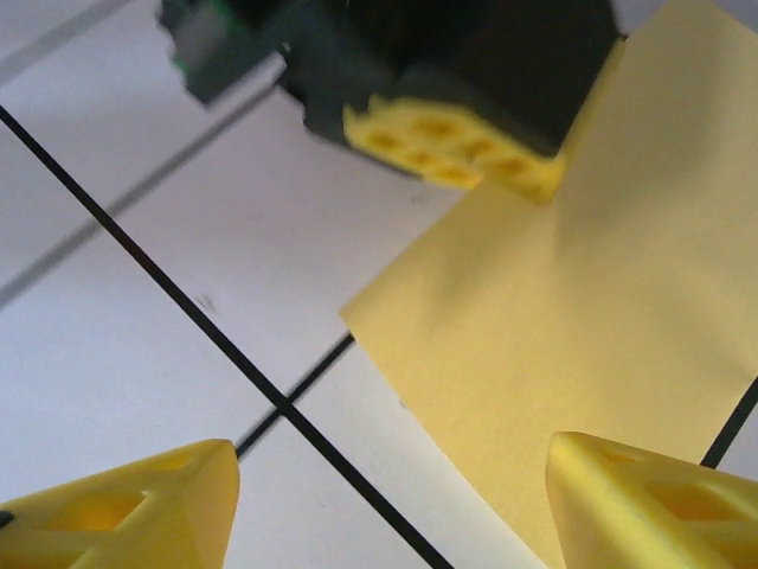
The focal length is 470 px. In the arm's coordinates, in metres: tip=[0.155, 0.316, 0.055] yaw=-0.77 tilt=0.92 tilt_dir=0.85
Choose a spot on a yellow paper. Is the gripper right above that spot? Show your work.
Yellow paper: pixel (596, 313)
Where the gripper would land: (398, 479)
Gap right in the picture ~ 0.063 m
Gap up in the picture ~ 0.046 m
Picture right, in the arm's axes = (cos(yaw), sin(yaw)) = (cos(-0.77), sin(-0.77)) = (0.718, -0.696)
Picture up, in the arm's axes = (-sin(yaw), cos(yaw)) = (0.696, 0.718)
Move = gap right * picture right + gap up * picture up = 0.063 * (0.718, -0.696) + 0.046 * (0.696, 0.718) = (0.077, -0.011) m
New position = tip + move = (0.155, 0.316) + (0.077, -0.011) = (0.232, 0.305) m
Distance to move = sqrt(0.077**2 + (-0.011)**2) = 0.078 m
Lined up (within 0.02 m)? 0.078 >= 0.02, so no
